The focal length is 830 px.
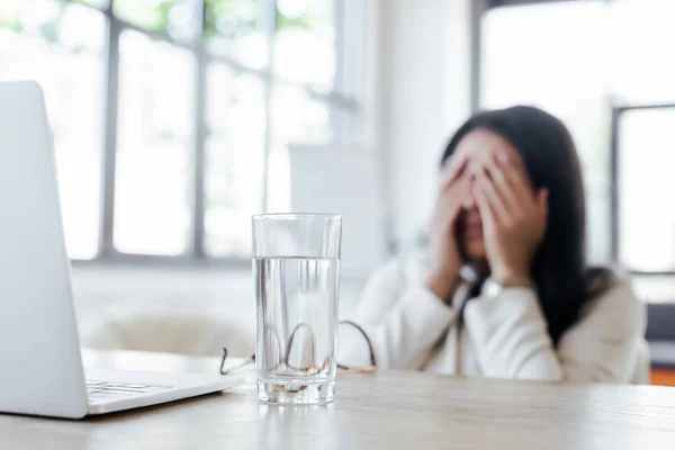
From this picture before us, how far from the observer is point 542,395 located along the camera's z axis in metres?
0.73

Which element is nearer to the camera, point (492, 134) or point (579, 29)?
point (492, 134)

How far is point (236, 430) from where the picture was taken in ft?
1.67

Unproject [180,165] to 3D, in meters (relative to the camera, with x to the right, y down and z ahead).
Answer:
(-0.55, -0.21, 2.90)

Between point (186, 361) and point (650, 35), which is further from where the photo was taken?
point (650, 35)

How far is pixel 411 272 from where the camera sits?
1.54 meters

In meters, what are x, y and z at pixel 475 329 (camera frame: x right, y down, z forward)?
(0.21, 0.16, 1.27)

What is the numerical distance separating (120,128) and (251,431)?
7.36 feet

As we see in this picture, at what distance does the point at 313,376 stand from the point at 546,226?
2.96 ft

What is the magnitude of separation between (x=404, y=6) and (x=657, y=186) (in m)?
1.56

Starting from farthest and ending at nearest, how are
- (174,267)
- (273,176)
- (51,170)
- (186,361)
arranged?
(273,176) > (174,267) > (186,361) > (51,170)

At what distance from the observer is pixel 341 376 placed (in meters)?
0.85

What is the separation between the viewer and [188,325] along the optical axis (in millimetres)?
1489

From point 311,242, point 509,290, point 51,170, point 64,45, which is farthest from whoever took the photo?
point 64,45

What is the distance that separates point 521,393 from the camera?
2.41 feet

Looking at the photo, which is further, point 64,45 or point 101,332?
point 64,45

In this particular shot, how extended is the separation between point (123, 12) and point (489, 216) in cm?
170

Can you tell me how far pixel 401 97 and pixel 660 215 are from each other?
1.40 m

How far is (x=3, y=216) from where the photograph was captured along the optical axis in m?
0.51

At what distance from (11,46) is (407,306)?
4.77 ft

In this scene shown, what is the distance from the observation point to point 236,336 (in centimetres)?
149

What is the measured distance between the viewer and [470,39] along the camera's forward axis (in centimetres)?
420

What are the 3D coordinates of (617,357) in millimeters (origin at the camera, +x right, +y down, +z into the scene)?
(417, 197, 1241)
